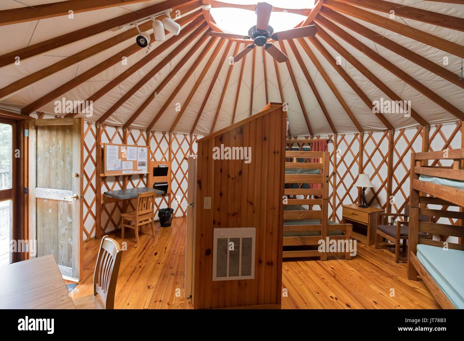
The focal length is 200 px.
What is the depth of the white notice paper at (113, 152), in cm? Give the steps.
Opposite edges: (112, 145), (112, 159)
True size ≈ 27.2 cm
Size in the image = 159 - 145 = 14 px
Depth = focal length · true size / size in the image = 200 · 27.2 / 14 = 388.6 cm
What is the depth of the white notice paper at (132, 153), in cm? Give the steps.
Opposite edges: (131, 146), (131, 160)
True size ≈ 29.4 cm
Size in the image = 160 - 146 = 14 px
Depth = focal length · true size / size in the image = 200 · 29.4 / 14 = 420.0 cm
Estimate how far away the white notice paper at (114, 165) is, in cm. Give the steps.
Opposite edges: (106, 165), (121, 165)
True size ≈ 28.2 cm
Size in the image = 121 - 106 = 15 px
Depth = focal length · true size / size in the image = 200 · 28.2 / 15 = 376.0 cm
